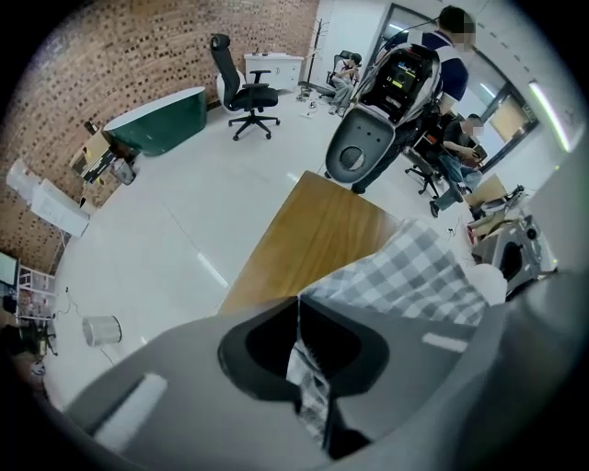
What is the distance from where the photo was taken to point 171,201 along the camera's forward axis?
0.939 m

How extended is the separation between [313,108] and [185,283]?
8.262 feet

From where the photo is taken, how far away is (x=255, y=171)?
1147 mm

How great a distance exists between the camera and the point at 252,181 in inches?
43.79

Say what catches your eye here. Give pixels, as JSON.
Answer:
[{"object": "checked pillowcase", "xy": [419, 272]}, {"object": "green tub", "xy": [157, 120]}]

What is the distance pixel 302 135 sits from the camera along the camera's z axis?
138.3cm

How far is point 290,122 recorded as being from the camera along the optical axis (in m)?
1.431

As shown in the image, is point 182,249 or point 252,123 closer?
point 182,249

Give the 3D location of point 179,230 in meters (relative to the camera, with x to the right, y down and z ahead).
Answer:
(-0.927, -0.004, 0.896)

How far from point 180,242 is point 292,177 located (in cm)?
105.2

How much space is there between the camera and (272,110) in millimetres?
1465

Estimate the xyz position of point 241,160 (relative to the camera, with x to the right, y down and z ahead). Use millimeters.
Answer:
(-522, -651, 1161)

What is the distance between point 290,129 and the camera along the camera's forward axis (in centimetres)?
139.2

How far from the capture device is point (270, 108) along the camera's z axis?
4.852 feet

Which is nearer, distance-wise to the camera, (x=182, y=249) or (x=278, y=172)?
(x=182, y=249)

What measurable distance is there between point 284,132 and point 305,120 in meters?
0.397

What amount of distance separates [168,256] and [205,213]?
1.441 ft
